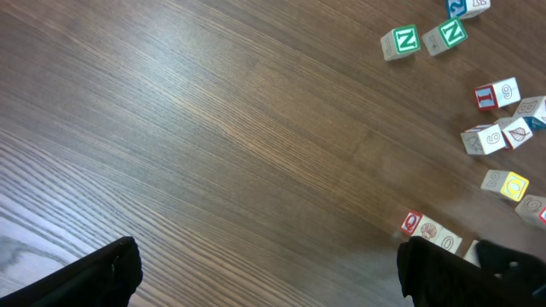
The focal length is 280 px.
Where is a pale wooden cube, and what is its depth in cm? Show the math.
Location: (482, 137)
Edge pixels: (478, 125), (488, 153)
Size in the image = √((488 − 478)² + (153 − 125)²) = 30 px
Real size ≈ 3.6 cm
Depth = focal length × real size / size in the image = 280 × 3.6 / 30 = 33.6 cm
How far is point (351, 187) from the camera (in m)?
0.35
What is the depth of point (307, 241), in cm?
34.9
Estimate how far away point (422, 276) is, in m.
0.09
